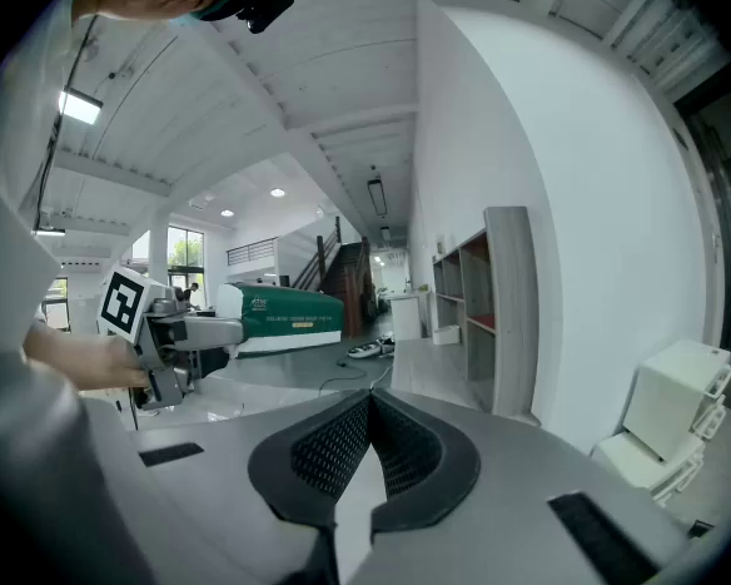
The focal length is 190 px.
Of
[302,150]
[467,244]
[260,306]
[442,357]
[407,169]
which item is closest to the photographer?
[260,306]

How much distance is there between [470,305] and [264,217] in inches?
205.75

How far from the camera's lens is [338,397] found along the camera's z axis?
0.305 feet

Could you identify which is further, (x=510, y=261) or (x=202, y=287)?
(x=202, y=287)

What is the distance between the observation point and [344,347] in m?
2.87

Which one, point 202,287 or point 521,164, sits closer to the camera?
point 521,164

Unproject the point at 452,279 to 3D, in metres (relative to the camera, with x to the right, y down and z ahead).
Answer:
(0.473, -0.068, 0.964)

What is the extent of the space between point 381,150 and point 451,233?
1.73 meters

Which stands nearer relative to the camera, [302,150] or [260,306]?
[260,306]

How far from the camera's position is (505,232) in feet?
1.32

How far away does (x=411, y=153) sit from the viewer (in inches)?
83.50

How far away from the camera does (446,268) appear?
3.180ft

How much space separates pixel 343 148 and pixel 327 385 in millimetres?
2680

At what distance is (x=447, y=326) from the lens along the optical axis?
1.26m

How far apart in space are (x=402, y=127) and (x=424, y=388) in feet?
7.98

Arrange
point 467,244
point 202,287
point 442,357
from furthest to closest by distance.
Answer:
point 202,287
point 442,357
point 467,244

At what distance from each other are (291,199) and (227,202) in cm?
155.2

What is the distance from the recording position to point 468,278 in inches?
26.13

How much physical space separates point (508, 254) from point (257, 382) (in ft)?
8.28

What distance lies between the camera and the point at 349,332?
11.789 ft

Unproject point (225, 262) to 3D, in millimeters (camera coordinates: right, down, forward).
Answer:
(-3930, -830, 4661)

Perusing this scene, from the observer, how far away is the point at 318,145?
73.08 inches

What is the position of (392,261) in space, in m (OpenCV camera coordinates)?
(0.692, -0.813, 4.803)
